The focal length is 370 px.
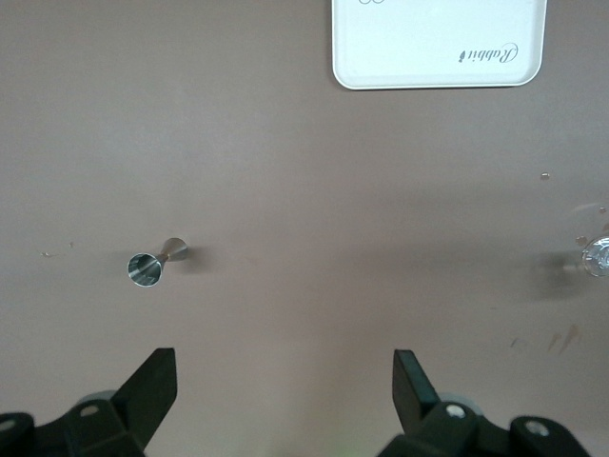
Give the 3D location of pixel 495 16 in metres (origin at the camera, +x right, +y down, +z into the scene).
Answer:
(0.275, -0.317, 0.536)

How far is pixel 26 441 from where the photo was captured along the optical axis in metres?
0.098

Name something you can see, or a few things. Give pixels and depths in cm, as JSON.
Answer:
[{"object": "jigger", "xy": [146, 269], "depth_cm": 51.7}]

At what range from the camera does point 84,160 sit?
23.02 inches

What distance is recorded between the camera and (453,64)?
0.548 m

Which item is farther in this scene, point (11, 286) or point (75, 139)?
point (11, 286)

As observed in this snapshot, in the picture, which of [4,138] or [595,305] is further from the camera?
[595,305]

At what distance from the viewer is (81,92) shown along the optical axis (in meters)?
0.565

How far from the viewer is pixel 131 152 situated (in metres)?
0.581

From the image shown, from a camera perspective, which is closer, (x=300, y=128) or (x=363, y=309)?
(x=300, y=128)

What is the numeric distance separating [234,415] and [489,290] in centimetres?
49.9

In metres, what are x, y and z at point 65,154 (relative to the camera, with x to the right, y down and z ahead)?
(-0.387, -0.124, 0.583)

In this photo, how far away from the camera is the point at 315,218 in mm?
597

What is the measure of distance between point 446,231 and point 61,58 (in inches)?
25.89

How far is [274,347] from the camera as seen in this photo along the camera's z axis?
0.640 m

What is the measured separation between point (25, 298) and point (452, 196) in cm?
74.0

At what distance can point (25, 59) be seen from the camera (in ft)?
1.828

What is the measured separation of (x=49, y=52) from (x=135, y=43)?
132mm
